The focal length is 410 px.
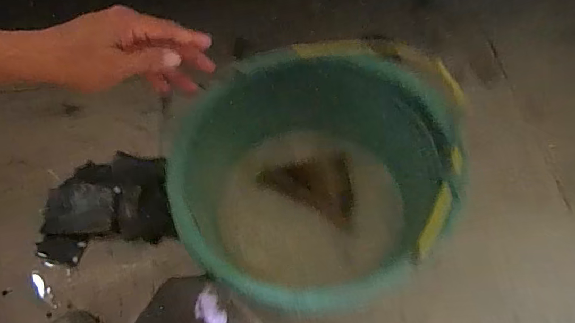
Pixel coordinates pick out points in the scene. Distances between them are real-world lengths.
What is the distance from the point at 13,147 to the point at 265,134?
430mm

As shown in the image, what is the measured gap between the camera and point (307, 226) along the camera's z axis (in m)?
0.530

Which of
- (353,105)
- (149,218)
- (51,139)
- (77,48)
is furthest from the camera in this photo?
(51,139)

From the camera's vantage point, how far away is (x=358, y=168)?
1.720 feet

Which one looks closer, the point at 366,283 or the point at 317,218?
the point at 366,283

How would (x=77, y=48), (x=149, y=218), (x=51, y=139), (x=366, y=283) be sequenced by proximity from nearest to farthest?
(x=77, y=48), (x=366, y=283), (x=149, y=218), (x=51, y=139)

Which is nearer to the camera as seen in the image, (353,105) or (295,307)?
(295,307)

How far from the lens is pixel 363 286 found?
360 mm

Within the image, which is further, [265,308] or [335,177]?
[335,177]

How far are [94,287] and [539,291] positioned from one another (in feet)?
1.906

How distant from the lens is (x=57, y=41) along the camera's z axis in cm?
32.2

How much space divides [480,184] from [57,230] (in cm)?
61.3

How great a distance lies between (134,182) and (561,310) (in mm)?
598

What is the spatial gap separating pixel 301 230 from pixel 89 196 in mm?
327

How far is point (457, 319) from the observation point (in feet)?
1.744

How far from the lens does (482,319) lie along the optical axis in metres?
0.528

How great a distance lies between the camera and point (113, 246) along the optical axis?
571 mm

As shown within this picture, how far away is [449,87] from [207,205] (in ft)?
1.070

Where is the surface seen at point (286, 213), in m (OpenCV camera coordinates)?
(-0.003, 0.069, 0.539)

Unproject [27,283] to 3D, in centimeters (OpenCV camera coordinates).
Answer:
(-36.5, 17.2, 54.6)

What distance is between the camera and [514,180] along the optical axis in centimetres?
61.3

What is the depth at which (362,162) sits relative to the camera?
0.523m

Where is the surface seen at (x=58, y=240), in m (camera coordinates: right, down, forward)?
(-0.333, 0.115, 0.570)
